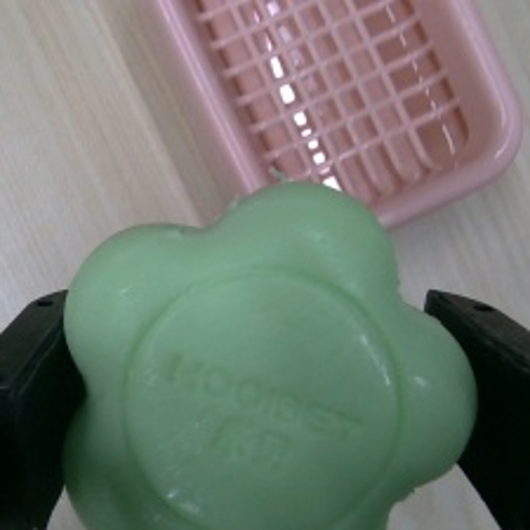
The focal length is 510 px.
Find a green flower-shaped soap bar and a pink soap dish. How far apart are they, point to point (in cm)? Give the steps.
Green flower-shaped soap bar: at (279, 406), depth ≈ 6.5 cm
Pink soap dish: at (349, 93), depth ≈ 16.4 cm
Gap across the image ≈ 8.5 cm
Depth gap = 16.4 - 6.5 = 9.9 cm
Straight-line distance = √(gap across the image² + depth gap²) = √(8.5² + 9.9²) = 13.0 cm
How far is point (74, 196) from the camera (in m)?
0.175
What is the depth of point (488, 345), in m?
0.076
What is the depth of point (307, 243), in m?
0.067
